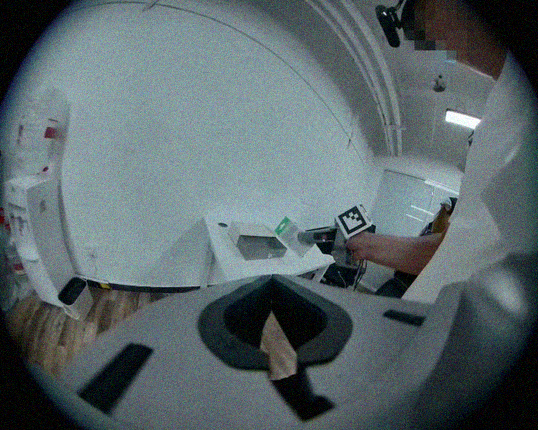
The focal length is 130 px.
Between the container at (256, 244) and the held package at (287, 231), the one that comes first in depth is the held package.
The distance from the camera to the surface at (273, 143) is 90.1 centimetres.
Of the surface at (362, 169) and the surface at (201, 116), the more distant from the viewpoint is the surface at (362, 169).
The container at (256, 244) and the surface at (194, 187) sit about 52.6 centimetres from each other.
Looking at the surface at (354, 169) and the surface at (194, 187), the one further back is the surface at (354, 169).
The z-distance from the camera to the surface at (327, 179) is 138.4 centimetres.
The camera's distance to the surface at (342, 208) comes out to 183.3 centimetres.
